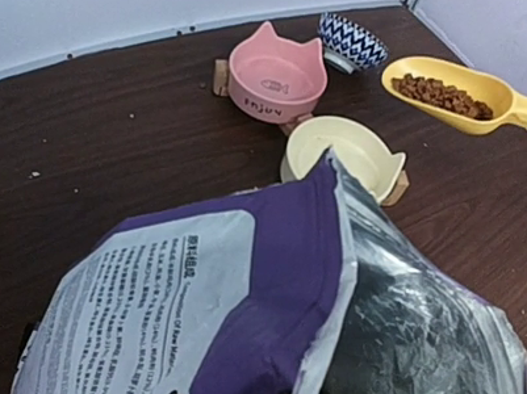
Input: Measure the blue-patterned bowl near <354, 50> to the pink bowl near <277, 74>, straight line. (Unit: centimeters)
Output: That's roughly 11.2 cm.
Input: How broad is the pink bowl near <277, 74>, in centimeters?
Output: Roughly 12.6 cm.
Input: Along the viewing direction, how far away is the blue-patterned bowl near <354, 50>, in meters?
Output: The blue-patterned bowl near <354, 50> sits about 0.592 m away.
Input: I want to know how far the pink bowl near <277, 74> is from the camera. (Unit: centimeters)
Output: I'd estimate 57.9 cm.
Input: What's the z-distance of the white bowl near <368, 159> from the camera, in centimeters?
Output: Approximately 52.5 cm.
